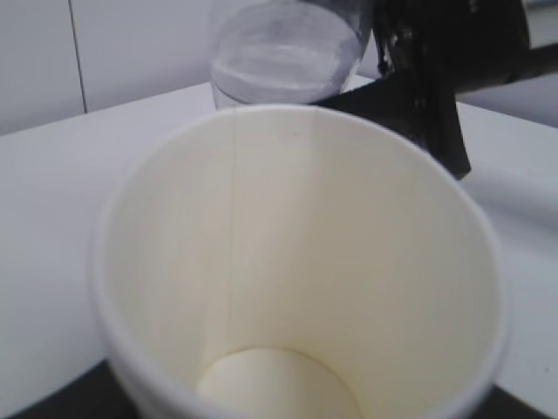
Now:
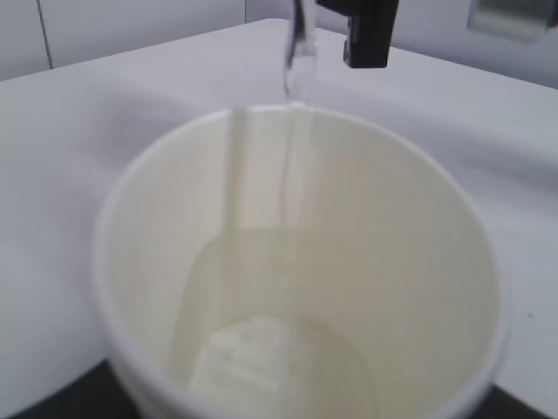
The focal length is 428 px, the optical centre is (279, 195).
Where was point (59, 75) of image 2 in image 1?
[93, 119]
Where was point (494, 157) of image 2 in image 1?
[511, 204]
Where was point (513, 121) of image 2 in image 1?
[530, 166]
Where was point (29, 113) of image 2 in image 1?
[65, 158]
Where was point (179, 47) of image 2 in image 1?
[204, 90]
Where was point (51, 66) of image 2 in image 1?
[85, 110]
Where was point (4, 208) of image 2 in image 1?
[43, 253]
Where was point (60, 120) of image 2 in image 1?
[94, 164]
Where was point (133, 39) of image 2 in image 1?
[162, 83]
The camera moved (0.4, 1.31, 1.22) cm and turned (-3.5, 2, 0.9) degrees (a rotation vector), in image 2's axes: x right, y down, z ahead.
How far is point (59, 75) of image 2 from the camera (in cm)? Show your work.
Match in image 1: (93, 119)
Lens distortion: small
With the camera's turn undone = (93, 119) rotated by (3.5, -2, -0.9) degrees = (71, 93)
Parallax in y = 93 - 75 = 18 px
Pixels from centre = 93 - 195 = -102 px
Depth = (focal length × move down - pixels from centre × move ahead) / parallax = (428 × 1.31 - (-102) × 1.22) / 18 = (560.68 - (-124.44)) / 18 = 685.12 / 18 = 38.1 cm
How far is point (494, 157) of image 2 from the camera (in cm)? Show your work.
Match in image 1: (511, 204)
Lens distortion: small
With the camera's turn undone = (511, 204) rotated by (3.5, -2, -0.9) degrees = (492, 174)
Parallax in y = 174 - 157 = 17 px
Pixels from centre = 174 - 195 = -21 px
Depth = (focal length × move down - pixels from centre × move ahead) / parallax = (428 × 1.31 - (-21) × 1.22) / 17 = (560.68 - (-25.62)) / 17 = 586.3 / 17 = 34.5 cm
